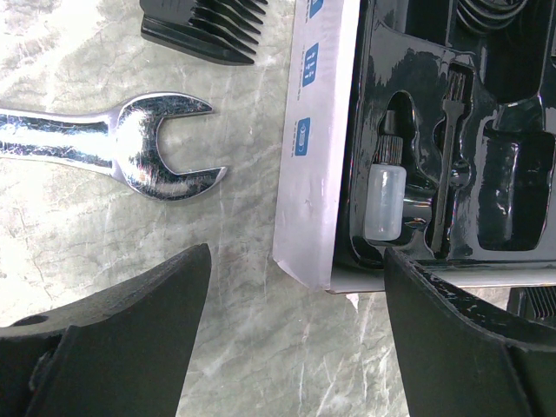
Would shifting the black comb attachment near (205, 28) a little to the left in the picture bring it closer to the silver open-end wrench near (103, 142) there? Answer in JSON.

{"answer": "yes"}

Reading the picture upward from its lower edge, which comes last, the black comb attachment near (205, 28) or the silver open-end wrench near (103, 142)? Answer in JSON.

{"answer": "the black comb attachment"}

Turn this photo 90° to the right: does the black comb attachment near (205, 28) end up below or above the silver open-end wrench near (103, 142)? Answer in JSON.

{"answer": "below"}

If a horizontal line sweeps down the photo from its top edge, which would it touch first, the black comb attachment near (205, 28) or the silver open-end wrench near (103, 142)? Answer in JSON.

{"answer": "the black comb attachment"}

